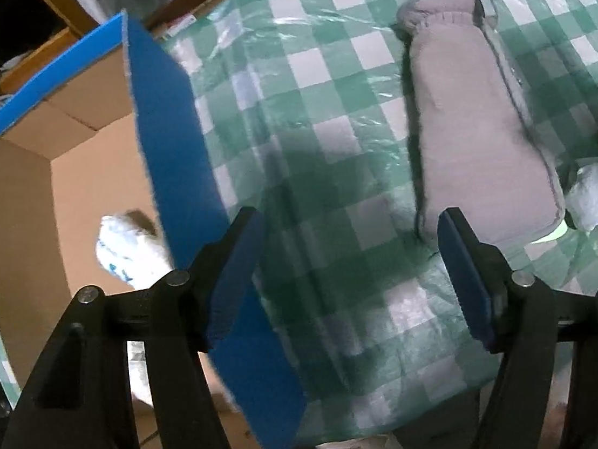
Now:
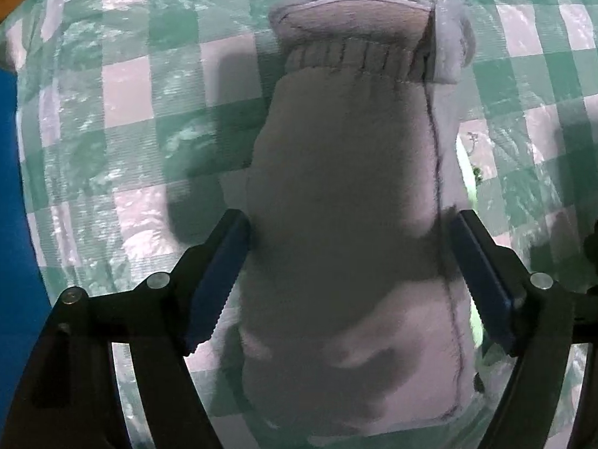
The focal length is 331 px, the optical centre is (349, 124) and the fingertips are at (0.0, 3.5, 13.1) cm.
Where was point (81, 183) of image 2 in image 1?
[287, 121]
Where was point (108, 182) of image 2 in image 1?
[307, 118]
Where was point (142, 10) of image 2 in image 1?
[304, 23]
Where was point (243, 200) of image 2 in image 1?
[402, 113]
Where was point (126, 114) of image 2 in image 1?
[312, 79]
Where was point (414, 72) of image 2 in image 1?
[476, 23]
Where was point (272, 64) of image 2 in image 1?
[395, 46]
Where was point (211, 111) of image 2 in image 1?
[367, 71]
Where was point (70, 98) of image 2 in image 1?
[266, 74]
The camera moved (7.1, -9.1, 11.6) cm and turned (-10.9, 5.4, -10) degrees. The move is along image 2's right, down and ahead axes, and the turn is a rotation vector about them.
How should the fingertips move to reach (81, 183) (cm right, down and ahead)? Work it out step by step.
Match in image 1: (287, 121)
Lens distortion: too large to triangulate
Estimated depth ≈ 12.9 cm
Right of the camera ≈ -14.0 cm
Down from the camera ≈ 3.1 cm
Offset = (right, down, depth) - fingertips = (-14.0, 3.1, 12.9) - (0.0, 3.5, 13.1) = (-14.0, -0.4, -0.2) cm
Is that point where the fingertips would close? no
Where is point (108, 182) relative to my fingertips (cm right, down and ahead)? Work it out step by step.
Match in image 1: (307, 118)
Lens distortion: too large to triangulate
Estimated depth ≈ 13.5 cm
Right of the camera ≈ -12.3 cm
Down from the camera ≈ 2.9 cm
Offset = (right, down, depth) - fingertips = (-12.3, 2.9, 13.5) - (0.0, 3.5, 13.1) = (-12.3, -0.6, 0.4) cm
Is that point where the fingertips would close? no
